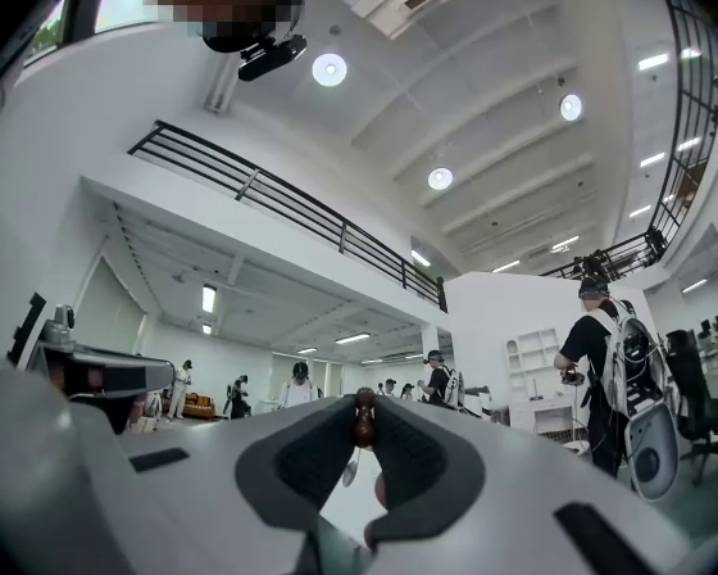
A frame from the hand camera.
Pixel 460,286: less than 6m from camera?
A: No B: Yes
B
Compute the depth of pixel 341,257 in camera coordinates.
A: 4.82m B: 2.73m
B
What is the direct line distance between pixel 289,358 and pixel 460,286?
A: 4.58m B: 7.02m
B
Give me the range from the camera to pixel 233,303.
A: 1.83m B: 3.77m
B
Looking at this photo, is pixel 372,231 or pixel 418,216 farther from where the picture was taken?
A: pixel 418,216 B: pixel 372,231
A
what depth is pixel 289,358 at
A: 7.63m B: 16.08m
A
What's the range from the camera to pixel 212,343?
A: 4.19m B: 8.47m C: 5.96m
C
What distance separates pixel 341,257 from pixel 212,343?
A: 6.50m B: 3.17m
A
